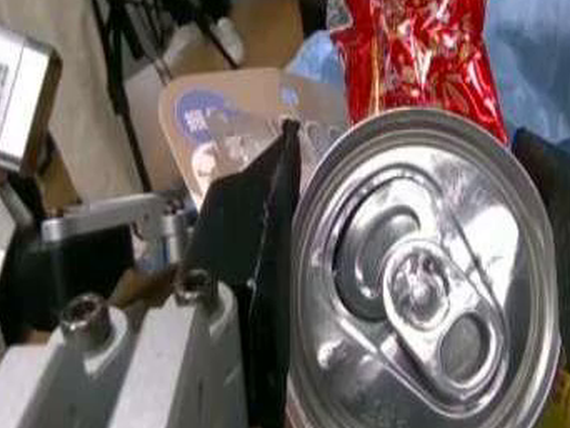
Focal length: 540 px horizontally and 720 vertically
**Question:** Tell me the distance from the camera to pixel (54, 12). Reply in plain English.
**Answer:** It's 43.5 inches away.

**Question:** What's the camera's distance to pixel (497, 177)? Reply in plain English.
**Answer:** Estimated at 4.7 inches.

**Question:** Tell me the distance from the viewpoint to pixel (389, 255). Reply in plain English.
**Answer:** 4.8 inches or so.

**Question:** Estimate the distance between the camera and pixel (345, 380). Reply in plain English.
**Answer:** I'd estimate 4.8 inches.

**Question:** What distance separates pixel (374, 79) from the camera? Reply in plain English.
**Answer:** Somewhere near 5.7 inches.

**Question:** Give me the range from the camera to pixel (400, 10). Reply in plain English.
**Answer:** 5.7 inches.

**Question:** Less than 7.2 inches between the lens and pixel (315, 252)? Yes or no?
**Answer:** Yes

